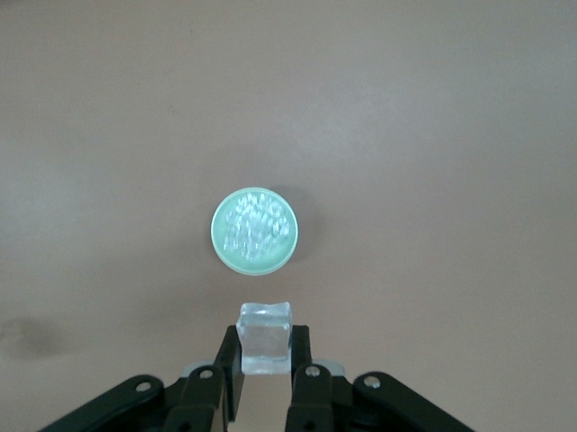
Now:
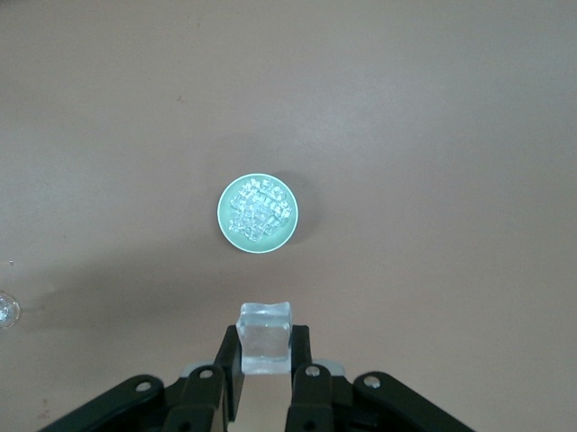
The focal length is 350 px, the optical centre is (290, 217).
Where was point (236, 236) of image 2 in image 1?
[232, 255]
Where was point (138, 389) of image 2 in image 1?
on the gripper
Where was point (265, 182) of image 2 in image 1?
[262, 197]
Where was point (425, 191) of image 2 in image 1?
[434, 205]
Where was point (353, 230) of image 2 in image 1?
[357, 248]
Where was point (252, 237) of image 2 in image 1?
[249, 256]
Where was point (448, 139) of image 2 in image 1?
[458, 149]
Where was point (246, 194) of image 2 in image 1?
[242, 211]
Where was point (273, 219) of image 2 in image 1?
[271, 236]
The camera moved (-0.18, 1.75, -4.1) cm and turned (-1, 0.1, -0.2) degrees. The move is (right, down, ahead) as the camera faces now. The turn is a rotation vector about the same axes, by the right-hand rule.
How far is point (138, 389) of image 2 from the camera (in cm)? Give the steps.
Match in image 1: it moves with the camera, so can't triangulate
Estimated depth ~ 10.5 cm
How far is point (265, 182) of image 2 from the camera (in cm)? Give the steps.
Match in image 1: (262, 197)
Lens distortion: small
Corrected for the turn = (262, 197) rotated by (1, -0.1, 0.2) degrees = (261, 191)
Shift in y = 191 - 182 = 9 px, too small to triangulate
Estimated depth ~ 59.3 cm
